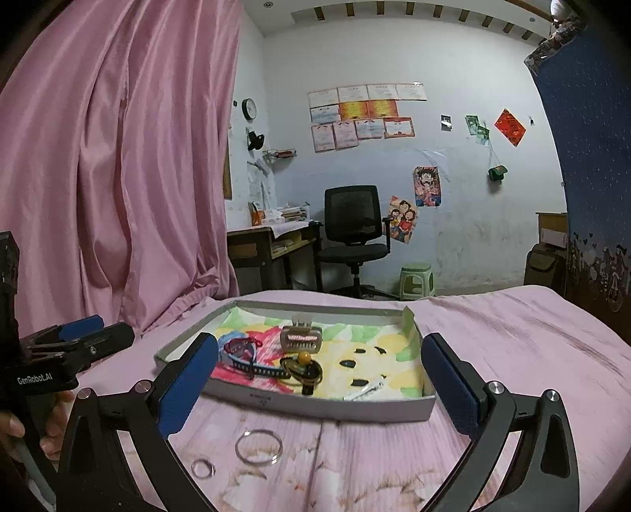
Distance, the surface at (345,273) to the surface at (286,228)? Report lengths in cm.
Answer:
109.3 centimetres
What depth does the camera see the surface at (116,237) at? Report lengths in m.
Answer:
0.488 metres
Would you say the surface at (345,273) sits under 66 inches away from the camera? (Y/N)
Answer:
N
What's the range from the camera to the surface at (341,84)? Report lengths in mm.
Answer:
1885 millimetres
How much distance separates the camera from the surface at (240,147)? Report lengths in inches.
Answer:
62.1 inches
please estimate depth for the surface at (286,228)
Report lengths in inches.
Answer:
48.8 inches
